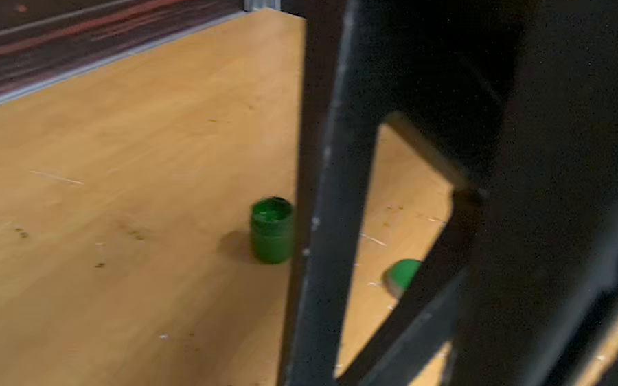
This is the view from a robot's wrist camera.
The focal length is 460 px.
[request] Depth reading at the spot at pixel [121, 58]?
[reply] Estimated at 633 millimeters.
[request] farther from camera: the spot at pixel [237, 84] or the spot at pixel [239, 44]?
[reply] The more distant is the spot at pixel [239, 44].
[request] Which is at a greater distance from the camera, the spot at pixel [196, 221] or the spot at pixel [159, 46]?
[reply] I'd go with the spot at pixel [159, 46].
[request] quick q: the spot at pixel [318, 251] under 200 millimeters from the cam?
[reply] Yes.
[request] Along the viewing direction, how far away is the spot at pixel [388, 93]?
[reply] The camera is 80 millimeters from the spot at pixel [388, 93].
